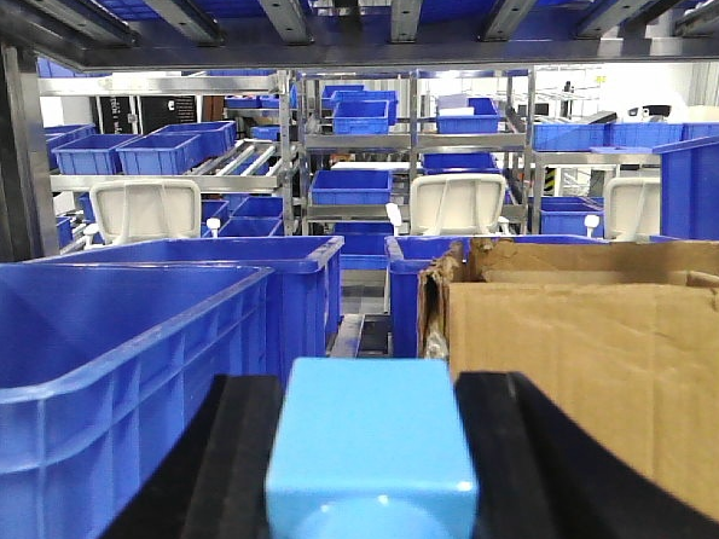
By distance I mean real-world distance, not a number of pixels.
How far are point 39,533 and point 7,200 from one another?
2.492ft

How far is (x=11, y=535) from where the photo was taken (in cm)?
23.2

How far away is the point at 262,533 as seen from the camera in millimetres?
76

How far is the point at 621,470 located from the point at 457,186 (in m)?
2.247

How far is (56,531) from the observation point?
24.5cm

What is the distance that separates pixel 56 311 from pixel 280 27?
0.474m

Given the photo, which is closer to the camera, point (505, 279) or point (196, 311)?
point (196, 311)

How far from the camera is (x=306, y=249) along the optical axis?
39.48 inches

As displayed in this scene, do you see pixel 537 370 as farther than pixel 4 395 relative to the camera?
Yes

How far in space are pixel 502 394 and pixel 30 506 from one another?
0.679 ft

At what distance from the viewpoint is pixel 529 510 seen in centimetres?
8.0

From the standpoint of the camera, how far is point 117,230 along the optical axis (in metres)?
2.217

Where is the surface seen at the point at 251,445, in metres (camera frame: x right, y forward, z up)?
(-0.016, 0.090, -0.026)

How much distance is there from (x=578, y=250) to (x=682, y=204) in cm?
46.2

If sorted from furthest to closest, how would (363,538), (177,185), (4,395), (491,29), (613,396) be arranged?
(177,185) > (491,29) > (613,396) > (4,395) > (363,538)

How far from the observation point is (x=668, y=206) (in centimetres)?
92.9

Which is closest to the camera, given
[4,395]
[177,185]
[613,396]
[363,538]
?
[363,538]

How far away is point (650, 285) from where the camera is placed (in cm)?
30.8

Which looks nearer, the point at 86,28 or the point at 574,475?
the point at 574,475

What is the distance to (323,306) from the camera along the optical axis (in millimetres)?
732

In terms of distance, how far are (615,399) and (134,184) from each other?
209.5cm

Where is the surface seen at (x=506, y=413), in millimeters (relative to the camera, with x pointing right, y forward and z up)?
(24, 99, -24)

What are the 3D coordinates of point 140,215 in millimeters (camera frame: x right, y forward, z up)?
(-798, 2194, 197)
